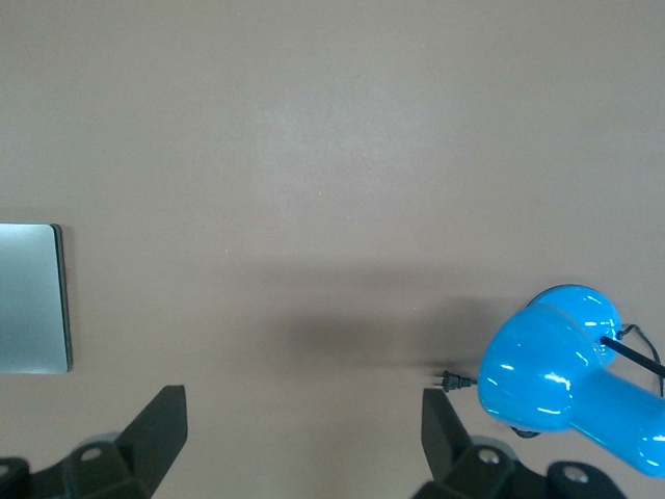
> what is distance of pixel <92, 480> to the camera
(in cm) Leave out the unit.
9
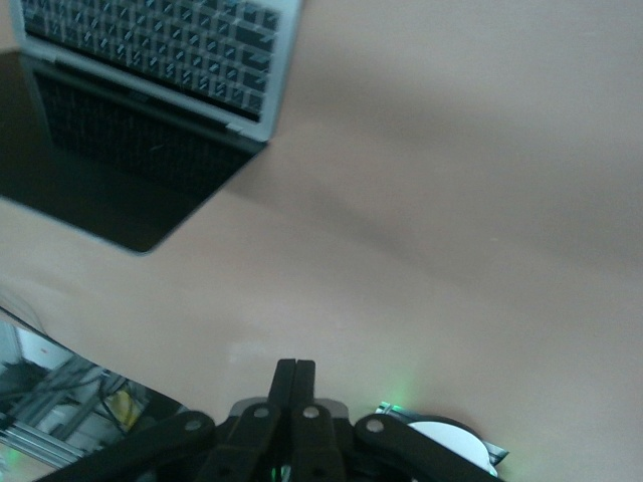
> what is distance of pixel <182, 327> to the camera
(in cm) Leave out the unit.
61
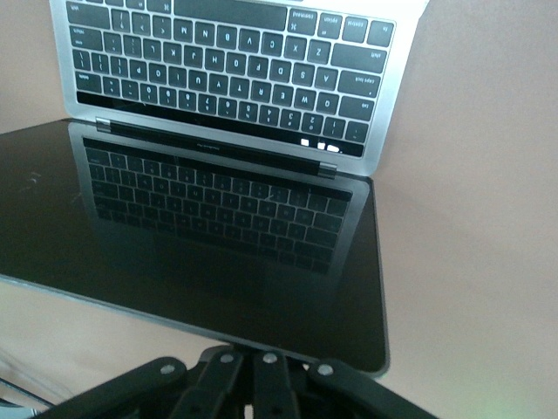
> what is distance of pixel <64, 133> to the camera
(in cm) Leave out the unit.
30
